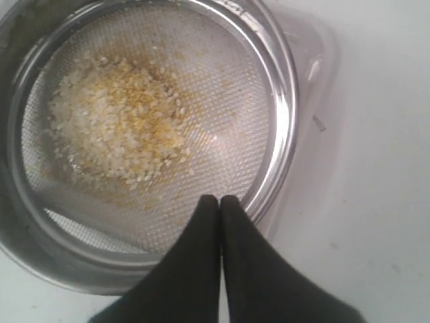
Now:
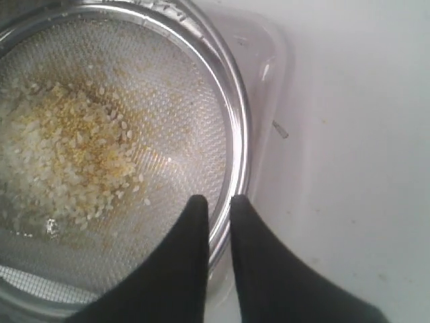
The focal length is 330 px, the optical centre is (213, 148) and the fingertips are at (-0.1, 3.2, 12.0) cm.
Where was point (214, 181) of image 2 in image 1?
[253, 162]
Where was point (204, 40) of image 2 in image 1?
[258, 33]
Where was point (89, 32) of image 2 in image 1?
[157, 17]
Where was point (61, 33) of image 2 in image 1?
[132, 16]
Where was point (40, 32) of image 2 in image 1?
[114, 13]
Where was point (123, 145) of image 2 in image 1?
[175, 120]
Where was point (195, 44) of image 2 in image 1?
[251, 36]
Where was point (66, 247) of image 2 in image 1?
[114, 204]
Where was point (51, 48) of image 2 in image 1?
[121, 27]
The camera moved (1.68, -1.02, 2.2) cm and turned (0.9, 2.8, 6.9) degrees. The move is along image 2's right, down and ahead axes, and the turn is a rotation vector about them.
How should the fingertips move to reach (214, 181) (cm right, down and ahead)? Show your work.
Match in image 1: (253, 162)
Lens distortion: small
Without the rotation = (253, 162) rotated by (-0.9, -2.8, -6.9) degrees = (238, 163)
Parallax in x = 238 - 214 = 24 px
Pixels from centre = 238 - 213 = 25 px
Depth = (focal length * move right - pixels from centre * move ahead) / parallax = (330 * 1.68 - 25 * 2.2) / 24 = (554.4 - 55) / 24 = 499.4 / 24 = 20.8 cm
Right of the camera = (x - centre x) * depth / focal length = (214 - 213) * 20.8 / 330 = 0.1 cm
Down from the camera = (y - centre y) * depth / focal length = (181 - 148) * 20.8 / 330 = 2.1 cm
From the fingertips = (right, down, depth) - fingertips = (0.1, 2.1, 20.8) - (-0.1, 3.2, 12.0) = (0.2, -1.1, 8.8) cm
Between the fingers? no
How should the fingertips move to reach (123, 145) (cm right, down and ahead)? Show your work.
Match in image 1: (175, 120)
Lens distortion: small
Without the rotation = (175, 120) rotated by (-0.9, -2.8, -6.9) degrees = (156, 131)
Parallax in x = 156 - 123 = 33 px
Pixels from centre = 156 - 213 = -57 px
Depth = (focal length * move right - pixels from centre * move ahead) / parallax = (330 * 1.68 - (-57) * 2.2) / 33 = (554.4 - (-125.4)) / 33 = 679.8 / 33 = 20.6 cm
Right of the camera = (x - centre x) * depth / focal length = (123 - 213) * 20.6 / 330 = -5.6 cm
Down from the camera = (y - centre y) * depth / focal length = (145 - 148) * 20.6 / 330 = -0.2 cm
From the fingertips = (right, down, depth) - fingertips = (-5.6, -0.2, 20.6) - (-0.1, 3.2, 12.0) = (-5.5, -3.4, 8.6) cm
Between the fingers? no
